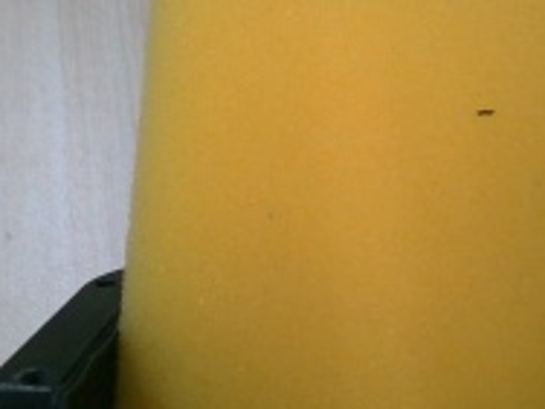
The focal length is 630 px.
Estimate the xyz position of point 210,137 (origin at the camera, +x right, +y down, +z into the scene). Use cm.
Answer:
(-0.7, -0.7, 7.3)

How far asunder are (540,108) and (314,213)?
0.093 ft

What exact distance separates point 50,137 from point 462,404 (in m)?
0.15

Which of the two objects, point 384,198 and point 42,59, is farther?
point 42,59

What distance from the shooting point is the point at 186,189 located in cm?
7.3

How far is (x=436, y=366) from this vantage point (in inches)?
2.67

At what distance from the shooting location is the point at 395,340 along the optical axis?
6.8 centimetres

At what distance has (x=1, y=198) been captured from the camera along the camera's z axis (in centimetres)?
18.3

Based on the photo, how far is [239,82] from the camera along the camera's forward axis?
0.07m

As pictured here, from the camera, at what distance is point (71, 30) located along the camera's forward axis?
0.637 feet

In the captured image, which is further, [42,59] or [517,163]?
[42,59]

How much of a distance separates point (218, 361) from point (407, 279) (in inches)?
0.91

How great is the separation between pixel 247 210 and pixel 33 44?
147 millimetres

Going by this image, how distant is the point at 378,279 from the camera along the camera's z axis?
0.07 m

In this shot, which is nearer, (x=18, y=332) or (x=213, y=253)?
(x=213, y=253)

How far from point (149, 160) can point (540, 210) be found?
0.04 m

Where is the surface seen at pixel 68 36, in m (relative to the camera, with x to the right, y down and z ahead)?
(-0.059, -0.049, 0.194)

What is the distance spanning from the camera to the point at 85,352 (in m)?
0.07

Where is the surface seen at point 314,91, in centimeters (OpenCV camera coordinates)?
(0.5, -1.3, 7.2)

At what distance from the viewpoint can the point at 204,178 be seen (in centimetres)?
7.3
